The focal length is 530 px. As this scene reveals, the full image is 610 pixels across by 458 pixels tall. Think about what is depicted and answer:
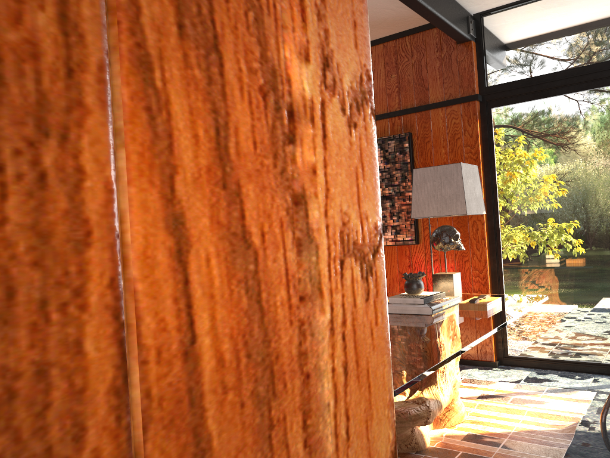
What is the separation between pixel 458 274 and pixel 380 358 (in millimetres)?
2823

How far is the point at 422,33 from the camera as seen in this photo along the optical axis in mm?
4053

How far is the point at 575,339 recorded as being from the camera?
3.57 metres

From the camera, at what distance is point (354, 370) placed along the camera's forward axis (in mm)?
236

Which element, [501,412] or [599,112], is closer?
[501,412]

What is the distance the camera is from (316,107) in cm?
22

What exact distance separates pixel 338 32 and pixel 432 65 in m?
4.06

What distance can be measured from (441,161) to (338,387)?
395 centimetres

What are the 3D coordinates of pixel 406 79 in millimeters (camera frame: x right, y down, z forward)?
(796, -1175, 4143)

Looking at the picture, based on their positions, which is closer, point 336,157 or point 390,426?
point 336,157

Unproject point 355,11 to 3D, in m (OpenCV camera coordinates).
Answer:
(0.02, -0.10, 0.26)

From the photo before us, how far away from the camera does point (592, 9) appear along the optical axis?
11.3 feet

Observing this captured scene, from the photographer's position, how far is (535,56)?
3662 mm

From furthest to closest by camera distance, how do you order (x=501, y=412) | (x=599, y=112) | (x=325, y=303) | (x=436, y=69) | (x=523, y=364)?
1. (x=436, y=69)
2. (x=523, y=364)
3. (x=599, y=112)
4. (x=501, y=412)
5. (x=325, y=303)

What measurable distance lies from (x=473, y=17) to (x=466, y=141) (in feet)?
3.00

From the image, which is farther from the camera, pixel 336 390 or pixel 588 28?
pixel 588 28

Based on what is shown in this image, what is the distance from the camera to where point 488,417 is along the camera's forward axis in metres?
2.83

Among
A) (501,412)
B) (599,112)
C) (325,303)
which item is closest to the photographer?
(325,303)

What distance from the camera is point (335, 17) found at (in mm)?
240

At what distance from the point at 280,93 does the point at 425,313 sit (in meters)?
2.36

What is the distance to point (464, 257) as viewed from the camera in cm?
391

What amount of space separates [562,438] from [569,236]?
1525mm

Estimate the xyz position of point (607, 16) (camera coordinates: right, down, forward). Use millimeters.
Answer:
(1945, -1366, 3399)
